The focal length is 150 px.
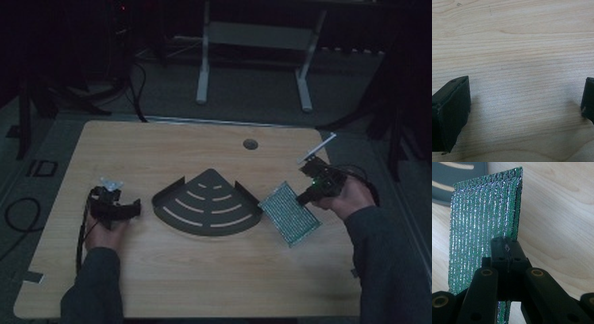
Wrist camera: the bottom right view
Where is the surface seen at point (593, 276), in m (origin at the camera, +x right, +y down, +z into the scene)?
(0.127, 0.053, 0.258)

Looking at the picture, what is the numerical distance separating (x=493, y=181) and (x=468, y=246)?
0.072 meters

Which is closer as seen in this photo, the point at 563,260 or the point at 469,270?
the point at 469,270

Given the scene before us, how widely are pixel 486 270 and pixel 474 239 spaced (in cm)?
8.0

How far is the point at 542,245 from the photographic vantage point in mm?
248

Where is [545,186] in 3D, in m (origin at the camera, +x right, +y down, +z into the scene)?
(0.051, -0.090, 0.244)

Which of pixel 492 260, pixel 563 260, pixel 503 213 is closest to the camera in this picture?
pixel 492 260

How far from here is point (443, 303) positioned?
5.3 centimetres

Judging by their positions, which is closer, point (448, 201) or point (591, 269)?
point (448, 201)

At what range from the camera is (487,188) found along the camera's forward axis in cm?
12.9

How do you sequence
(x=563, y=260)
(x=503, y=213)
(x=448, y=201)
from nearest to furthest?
(x=503, y=213) < (x=448, y=201) < (x=563, y=260)

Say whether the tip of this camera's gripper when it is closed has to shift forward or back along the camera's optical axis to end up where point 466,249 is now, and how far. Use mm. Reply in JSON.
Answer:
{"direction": "forward", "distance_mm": 43}

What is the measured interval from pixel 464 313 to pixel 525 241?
0.204m

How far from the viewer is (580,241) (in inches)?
9.98

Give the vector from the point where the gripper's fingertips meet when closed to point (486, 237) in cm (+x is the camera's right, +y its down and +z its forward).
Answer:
(-1.4, -1.2, 2.4)

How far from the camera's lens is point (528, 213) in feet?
0.800

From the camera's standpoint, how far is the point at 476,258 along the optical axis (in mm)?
147

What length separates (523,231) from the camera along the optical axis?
9.64 inches

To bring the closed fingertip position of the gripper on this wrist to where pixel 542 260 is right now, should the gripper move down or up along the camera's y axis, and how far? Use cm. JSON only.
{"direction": "down", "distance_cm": 2.3}

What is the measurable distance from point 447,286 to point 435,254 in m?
0.059

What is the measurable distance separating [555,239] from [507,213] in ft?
0.497

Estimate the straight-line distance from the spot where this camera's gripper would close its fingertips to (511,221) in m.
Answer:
0.025

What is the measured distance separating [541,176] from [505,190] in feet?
0.495

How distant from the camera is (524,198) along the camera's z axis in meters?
0.242

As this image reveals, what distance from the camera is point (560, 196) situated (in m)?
0.247

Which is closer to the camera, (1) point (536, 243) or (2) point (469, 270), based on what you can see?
(2) point (469, 270)

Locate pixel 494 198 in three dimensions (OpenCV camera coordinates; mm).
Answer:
(-16, -38, 125)
